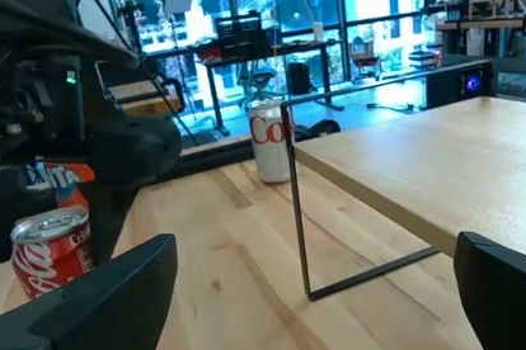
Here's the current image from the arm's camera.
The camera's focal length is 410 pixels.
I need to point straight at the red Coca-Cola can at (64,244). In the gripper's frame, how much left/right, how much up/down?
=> 16.8 cm left; 8.4 cm down
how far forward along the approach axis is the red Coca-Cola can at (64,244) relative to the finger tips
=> 15.8 cm
